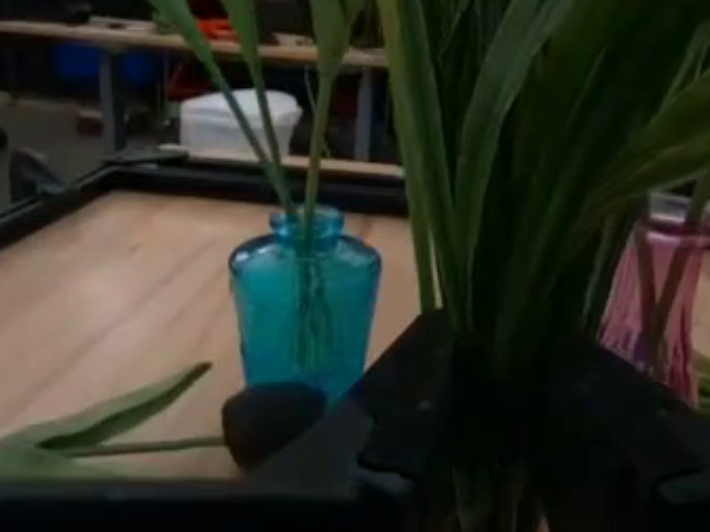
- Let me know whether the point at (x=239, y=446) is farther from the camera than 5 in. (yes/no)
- yes
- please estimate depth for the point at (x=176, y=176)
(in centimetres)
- I'd say 65.8 cm.
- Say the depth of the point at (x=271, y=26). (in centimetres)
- 316.7 cm.
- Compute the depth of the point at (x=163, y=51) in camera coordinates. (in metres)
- I'd say 2.708 m.
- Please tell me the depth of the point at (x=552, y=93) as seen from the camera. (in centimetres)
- Its depth is about 8.0 cm.
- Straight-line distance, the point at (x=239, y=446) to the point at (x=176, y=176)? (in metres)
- I get 0.412 m.
